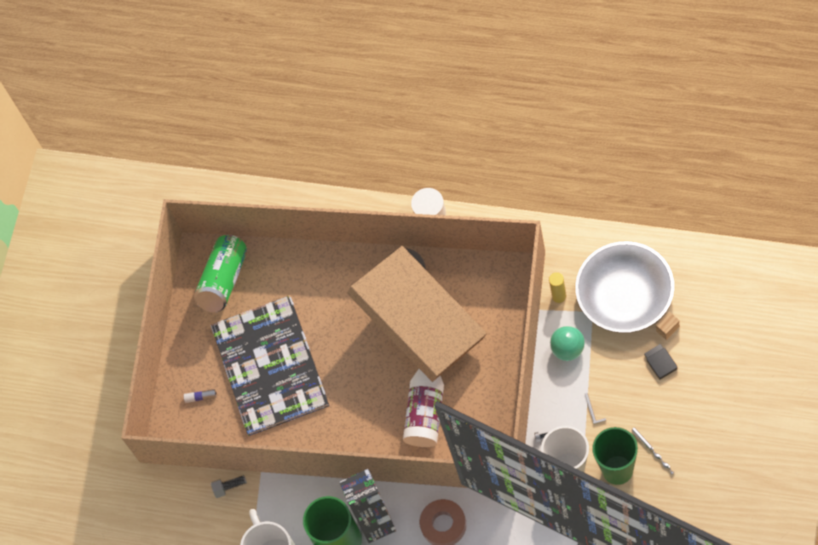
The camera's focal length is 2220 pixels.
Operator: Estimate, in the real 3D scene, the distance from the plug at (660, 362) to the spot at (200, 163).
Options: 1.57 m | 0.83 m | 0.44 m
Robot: 1.57 m
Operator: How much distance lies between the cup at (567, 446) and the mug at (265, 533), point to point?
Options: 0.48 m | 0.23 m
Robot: 0.48 m
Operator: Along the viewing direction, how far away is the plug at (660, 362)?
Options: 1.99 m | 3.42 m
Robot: 3.42 m
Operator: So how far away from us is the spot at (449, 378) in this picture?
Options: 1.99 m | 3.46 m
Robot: 3.46 m
